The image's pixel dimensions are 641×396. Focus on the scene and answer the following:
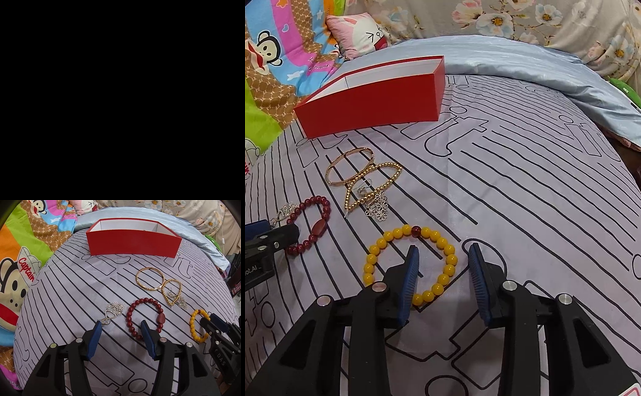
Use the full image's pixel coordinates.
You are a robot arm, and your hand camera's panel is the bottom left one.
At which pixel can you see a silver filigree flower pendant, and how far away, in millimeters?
[115,307], 139 millimeters

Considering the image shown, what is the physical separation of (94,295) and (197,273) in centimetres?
26.7

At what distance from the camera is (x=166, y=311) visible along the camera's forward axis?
13.5 cm

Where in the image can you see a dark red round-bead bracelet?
(131,310)

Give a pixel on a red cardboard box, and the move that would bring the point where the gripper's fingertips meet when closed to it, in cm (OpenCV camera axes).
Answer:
(132, 243), offset (2.8, -15.7, 5.3)

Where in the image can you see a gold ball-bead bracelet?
[164,291]

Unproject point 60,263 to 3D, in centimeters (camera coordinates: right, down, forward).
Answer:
(-16.1, -9.3, 19.8)

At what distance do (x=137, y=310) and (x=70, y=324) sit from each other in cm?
10.7

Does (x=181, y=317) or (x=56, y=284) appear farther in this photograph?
(x=56, y=284)

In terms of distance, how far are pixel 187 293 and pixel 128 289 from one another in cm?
12.4

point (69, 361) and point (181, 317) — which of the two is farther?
point (181, 317)

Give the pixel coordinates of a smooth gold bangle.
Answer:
(139,279)

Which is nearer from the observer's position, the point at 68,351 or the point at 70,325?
the point at 68,351

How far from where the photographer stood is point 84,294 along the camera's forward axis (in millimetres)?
151

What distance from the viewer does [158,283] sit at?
16.4cm

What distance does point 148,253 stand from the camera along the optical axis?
0.204 m

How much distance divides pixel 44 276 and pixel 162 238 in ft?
0.988

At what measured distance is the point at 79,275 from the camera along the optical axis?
0.565ft

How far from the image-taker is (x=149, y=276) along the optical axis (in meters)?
0.172

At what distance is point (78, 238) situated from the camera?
0.926 feet

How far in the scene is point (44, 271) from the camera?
18.4 centimetres

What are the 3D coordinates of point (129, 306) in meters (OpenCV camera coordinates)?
(0.014, 0.014, 0.140)
